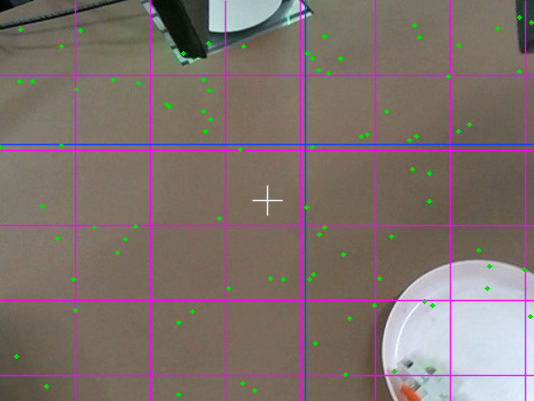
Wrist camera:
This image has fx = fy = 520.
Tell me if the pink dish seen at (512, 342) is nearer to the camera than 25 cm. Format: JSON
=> {"estimate": false}
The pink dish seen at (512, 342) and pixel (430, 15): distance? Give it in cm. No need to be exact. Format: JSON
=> {"estimate_cm": 46}
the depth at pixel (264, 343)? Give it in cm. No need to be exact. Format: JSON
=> {"estimate_cm": 48}
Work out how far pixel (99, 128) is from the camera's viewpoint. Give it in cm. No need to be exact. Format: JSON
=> {"estimate_cm": 66}
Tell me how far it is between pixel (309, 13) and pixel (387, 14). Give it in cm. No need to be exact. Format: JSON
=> {"estimate_cm": 11}
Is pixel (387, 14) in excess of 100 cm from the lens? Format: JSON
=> {"estimate": false}
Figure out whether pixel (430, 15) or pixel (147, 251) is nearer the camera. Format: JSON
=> {"estimate": "pixel (147, 251)"}
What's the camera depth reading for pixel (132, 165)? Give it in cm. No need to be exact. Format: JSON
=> {"estimate_cm": 62}
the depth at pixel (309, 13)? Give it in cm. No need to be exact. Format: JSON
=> {"estimate_cm": 73}
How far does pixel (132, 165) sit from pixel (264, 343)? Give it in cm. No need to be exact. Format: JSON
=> {"estimate_cm": 27}
